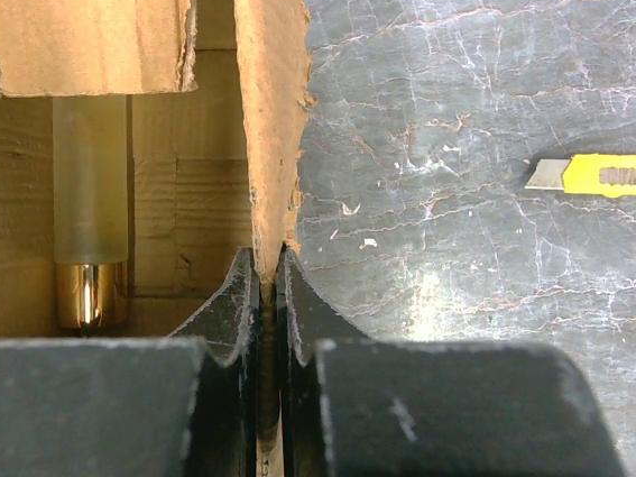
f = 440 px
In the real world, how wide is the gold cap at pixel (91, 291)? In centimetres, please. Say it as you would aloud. four centimetres
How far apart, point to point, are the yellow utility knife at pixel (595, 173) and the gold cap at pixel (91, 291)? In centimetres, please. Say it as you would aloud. thirty-one centimetres
